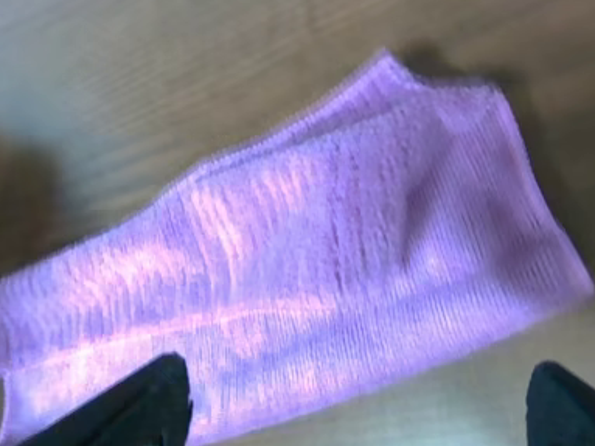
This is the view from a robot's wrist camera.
[INFO] lateral correction for the cloth at (348, 252): 3mm left
[INFO] forward reach from fingertips to the cloth at (348, 252): 85mm
